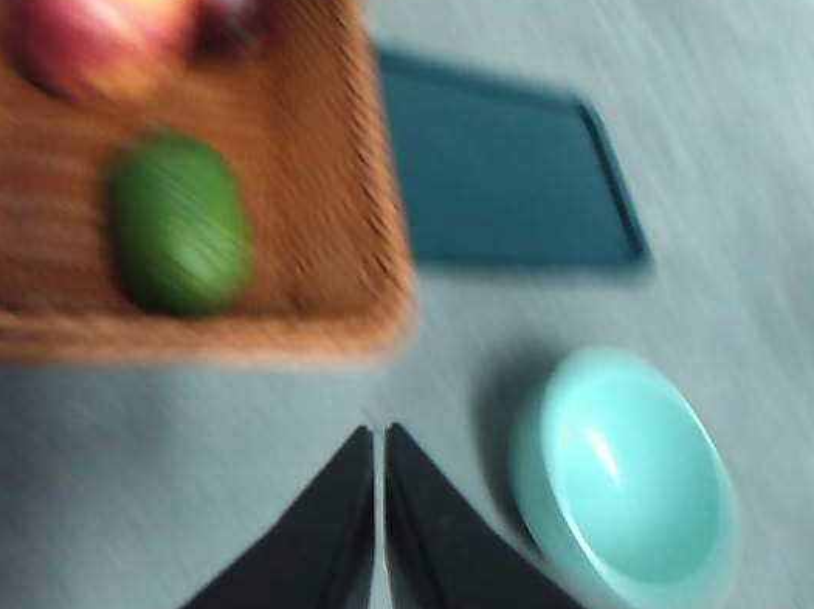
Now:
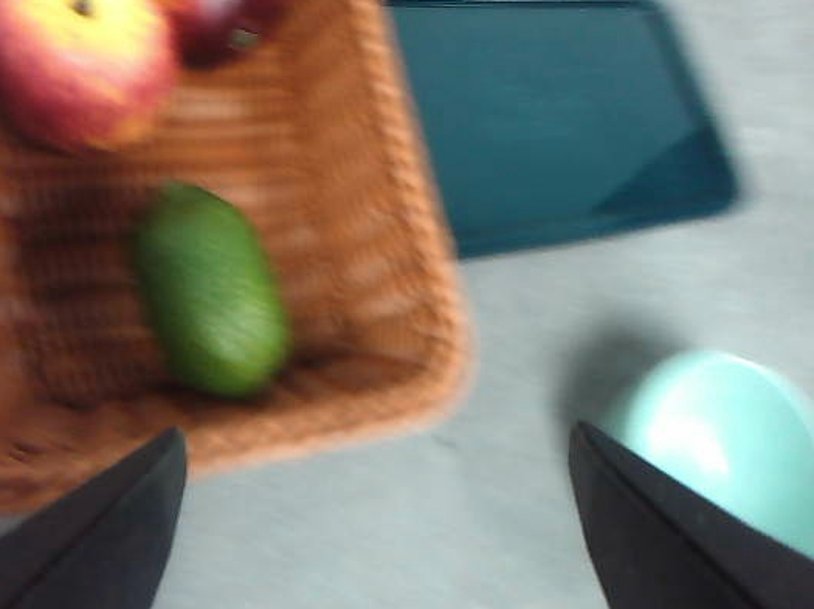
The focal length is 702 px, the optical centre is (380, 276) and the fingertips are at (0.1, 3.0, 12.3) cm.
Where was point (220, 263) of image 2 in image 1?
[203, 189]
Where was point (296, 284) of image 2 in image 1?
[261, 253]
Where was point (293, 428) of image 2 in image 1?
[244, 338]
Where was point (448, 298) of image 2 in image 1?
[398, 263]
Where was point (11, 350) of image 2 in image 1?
out of view
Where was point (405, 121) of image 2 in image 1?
[375, 123]
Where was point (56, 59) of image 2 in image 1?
out of view
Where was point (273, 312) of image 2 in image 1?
[241, 242]
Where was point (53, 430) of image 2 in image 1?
[0, 310]
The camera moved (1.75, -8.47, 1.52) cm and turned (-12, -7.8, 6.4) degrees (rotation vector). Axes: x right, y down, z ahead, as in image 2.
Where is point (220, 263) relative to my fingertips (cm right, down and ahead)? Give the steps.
In image 1: (203, 189)
Lens distortion: small
Without the rotation = (203, 189) rotated by (12, 7.8, -6.4) degrees = (279, 54)
Parallax in y = 54 - 263 = -209 px
Pixels from centre = 54 - 276 = -222 px
Depth = (focal length * move down - pixels from centre * move ahead) / parallax = (702 * (-8.47) - (-222) * 1.52) / (-209) = (-5945.94 - (-337.44)) / (-209) = -5608.5 / (-209) = 26.8 cm
Right of the camera = (x - centre x) * depth / focal length = (220 - 380) * 26.8 / 702 = -6.1 cm
Down from the camera = (y - centre y) * depth / focal length = (263 - 276) * 26.8 / 702 = -0.5 cm
Offset = (right, down, depth) - fingertips = (-6.1, -0.5, 26.8) - (0.1, 3.0, 12.3) = (-6.2, -3.5, 14.5) cm
Would closing now pinch that exact spot? no
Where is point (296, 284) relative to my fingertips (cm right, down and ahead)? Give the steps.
In image 1: (261, 253)
Lens distortion: small
Without the rotation = (261, 253) rotated by (12, 7.8, -6.4) degrees = (346, 112)
Parallax in y = 112 - 284 = -172 px
Pixels from centre = 112 - 276 = -164 px
Depth = (focal length * move down - pixels from centre * move ahead) / parallax = (702 * (-8.47) - (-164) * 1.52) / (-172) = (-5945.94 - (-249.28)) / (-172) = -5696.66 / (-172) = 33.1 cm
Right of the camera = (x - centre x) * depth / focal length = (296 - 380) * 33.1 / 702 = -4.0 cm
Down from the camera = (y - centre y) * depth / focal length = (284 - 276) * 33.1 / 702 = 0.4 cm
Offset = (right, down, depth) - fingertips = (-4.0, 0.4, 33.1) - (0.1, 3.0, 12.3) = (-4.1, -2.6, 20.8) cm
Would closing now pinch that exact spot? no
